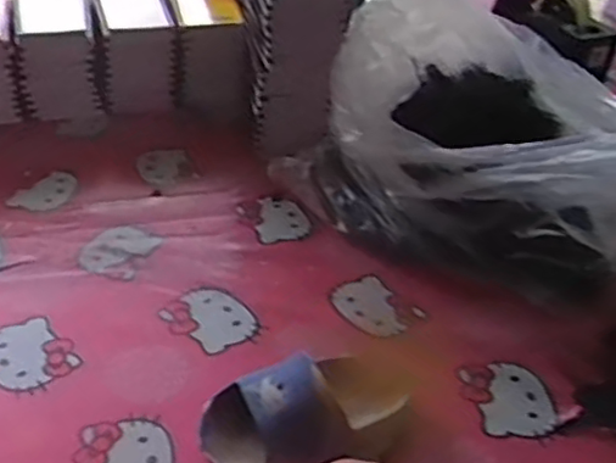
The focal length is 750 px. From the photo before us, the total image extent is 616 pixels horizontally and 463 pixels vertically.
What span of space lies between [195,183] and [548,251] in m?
0.381

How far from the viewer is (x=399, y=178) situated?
76.2cm

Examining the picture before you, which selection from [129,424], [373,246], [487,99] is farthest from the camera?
[487,99]

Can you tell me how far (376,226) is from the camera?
2.541 ft

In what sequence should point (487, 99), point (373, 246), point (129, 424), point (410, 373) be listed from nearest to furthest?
point (129, 424) < point (410, 373) < point (373, 246) < point (487, 99)

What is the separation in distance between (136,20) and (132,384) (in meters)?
0.509

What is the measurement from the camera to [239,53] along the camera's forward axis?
916mm

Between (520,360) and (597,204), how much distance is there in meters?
0.197

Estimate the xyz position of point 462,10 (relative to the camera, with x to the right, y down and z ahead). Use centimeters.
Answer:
(17.5, -25.3, 87.5)

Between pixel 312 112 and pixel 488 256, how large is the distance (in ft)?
0.851

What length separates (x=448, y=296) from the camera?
0.731m

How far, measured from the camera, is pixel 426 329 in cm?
70.7

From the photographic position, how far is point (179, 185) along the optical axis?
0.838 metres

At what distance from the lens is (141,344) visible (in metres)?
0.657

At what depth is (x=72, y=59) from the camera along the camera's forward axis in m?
0.900

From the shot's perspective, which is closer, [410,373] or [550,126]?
[410,373]

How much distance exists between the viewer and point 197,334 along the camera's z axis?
0.670m

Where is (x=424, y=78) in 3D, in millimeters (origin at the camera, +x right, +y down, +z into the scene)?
(135, -180, 897)

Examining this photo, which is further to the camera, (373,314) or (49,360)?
(373,314)

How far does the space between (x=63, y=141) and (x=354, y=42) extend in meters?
0.359

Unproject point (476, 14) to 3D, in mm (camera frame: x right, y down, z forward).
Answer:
(195, -253, 893)

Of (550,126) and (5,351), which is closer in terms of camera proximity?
(5,351)

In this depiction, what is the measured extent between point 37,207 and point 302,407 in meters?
0.404
